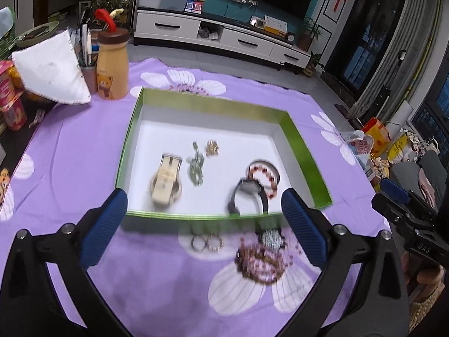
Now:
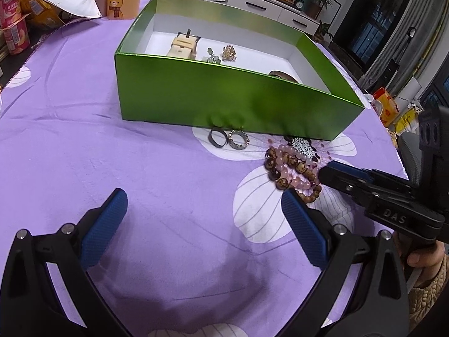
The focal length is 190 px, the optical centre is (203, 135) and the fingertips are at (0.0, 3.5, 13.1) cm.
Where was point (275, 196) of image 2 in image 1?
[241, 283]
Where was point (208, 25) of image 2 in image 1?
[194, 116]
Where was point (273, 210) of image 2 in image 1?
[239, 293]
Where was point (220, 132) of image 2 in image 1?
[200, 238]
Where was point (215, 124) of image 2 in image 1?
[195, 233]
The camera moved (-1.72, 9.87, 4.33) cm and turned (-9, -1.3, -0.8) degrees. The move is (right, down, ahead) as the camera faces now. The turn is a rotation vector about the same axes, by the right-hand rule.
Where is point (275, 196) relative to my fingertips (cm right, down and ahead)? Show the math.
In image 1: (241, 283)
Lens distortion: too large to triangulate
Estimated depth ≈ 16.2 cm
Right of the camera ≈ 6.7 cm
Down from the camera ≈ 5.7 cm
Offset = (right, down, depth) − fingertips = (6.7, 5.7, 16.2) − (0.0, 3.5, 13.1) = (6.7, 2.2, 3.1) cm
Would closing now pinch that exact spot? no
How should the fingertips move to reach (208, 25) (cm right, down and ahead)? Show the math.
In image 1: (194, 116)
Lens distortion: too large to triangulate
Estimated depth ≈ 28.3 cm
Right of the camera ≈ 0.9 cm
Down from the camera ≈ -18.6 cm
Offset = (right, down, depth) − fingertips = (0.9, -18.6, 28.3) − (0.0, 3.5, 13.1) = (0.9, -22.1, 15.2) cm
Would closing now pinch that exact spot? no
